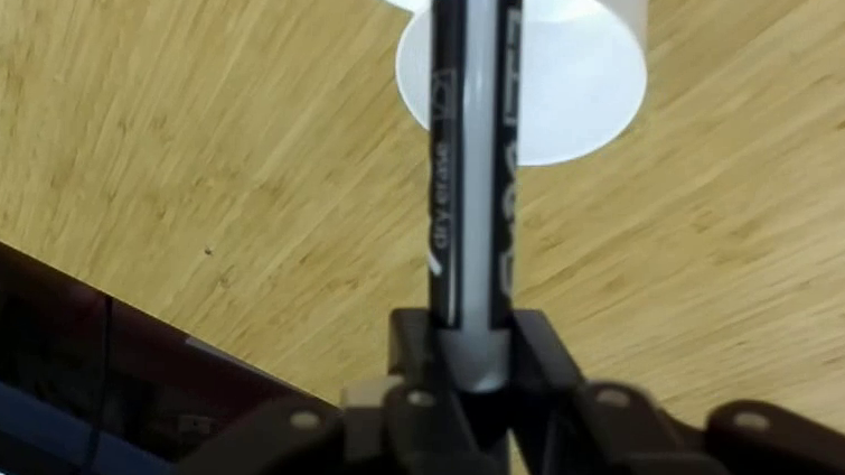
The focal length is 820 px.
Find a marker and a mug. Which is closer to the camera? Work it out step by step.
Marker: pixel (477, 141), depth ≈ 15.0 cm
Mug: pixel (589, 78), depth ≈ 24.6 cm
Compare the depths: 15.0 < 24.6
Closer to the camera: marker
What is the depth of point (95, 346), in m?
1.231
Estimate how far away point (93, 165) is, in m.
0.486
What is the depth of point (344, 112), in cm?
39.3
